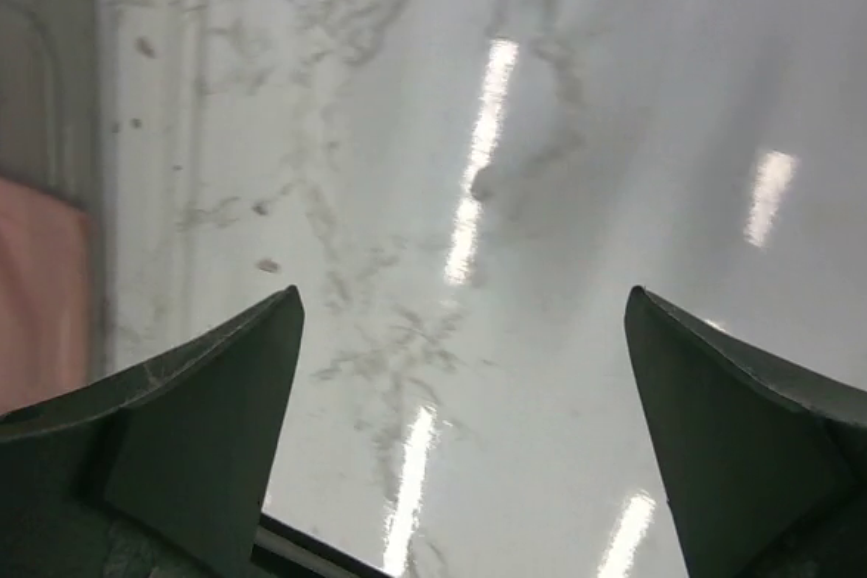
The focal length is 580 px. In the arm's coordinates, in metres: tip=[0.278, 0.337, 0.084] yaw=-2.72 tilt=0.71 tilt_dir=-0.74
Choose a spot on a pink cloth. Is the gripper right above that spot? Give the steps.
Pink cloth: at (44, 232)
Where the gripper would land: (521, 245)
Offset right in the image ≈ -0.248 m
Offset up in the image ≈ -0.013 m, after correcting for the viewing angle (in raw pixels, the point is above the landing spot)
Image right, in the arm's axes = (cos(yaw), sin(yaw)) = (cos(-2.72), sin(-2.72)) = (-0.912, -0.409)
Image up, in the arm's axes = (-sin(yaw), cos(yaw)) = (0.409, -0.912)
Move = offset right * image right + offset up * image up = -0.248 * (-0.912, -0.409) + (-0.013) * (0.409, -0.912) = (0.221, 0.113) m
Target = tip + move = (0.278, 0.337) + (0.221, 0.113) = (0.499, 0.450) m
Distance to move = sqrt(0.221^2 + 0.113^2) = 0.248 m
Lined up (within 0.02 m)? 0.248 >= 0.02, so no
